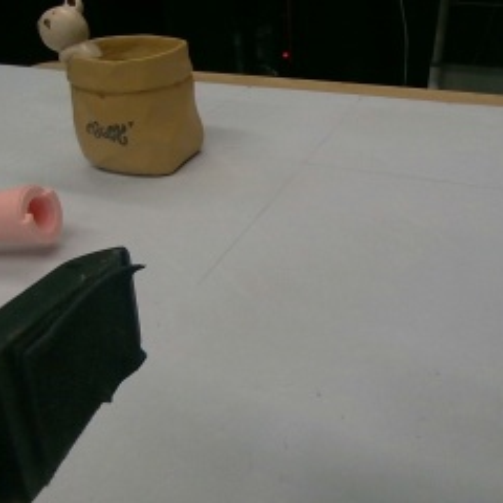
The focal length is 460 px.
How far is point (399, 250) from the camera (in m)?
0.233
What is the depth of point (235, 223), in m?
0.258
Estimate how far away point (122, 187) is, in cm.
29.8
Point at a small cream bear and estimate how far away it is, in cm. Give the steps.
Location: (61, 24)
Edges: (45, 42), (86, 27)
Apparent span = sqrt((86 - 45)**2 + (42 - 27)**2) = 44 px
Physical span ~ 2.5 cm
Depth = focal length * physical span / apparent span = 460 * 2.5 / 44 = 26.1 cm
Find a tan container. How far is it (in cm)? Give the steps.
Location: (135, 116)
Edges: (75, 114), (193, 98)
Apparent span = sqrt((193 - 75)**2 + (114 - 98)**2) = 119 px
Physical span ~ 7.6 cm
Depth = focal length * physical span / apparent span = 460 * 7.6 / 119 = 29.4 cm
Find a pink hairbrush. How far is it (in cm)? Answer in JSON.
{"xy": [15, 214], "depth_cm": 21.8}
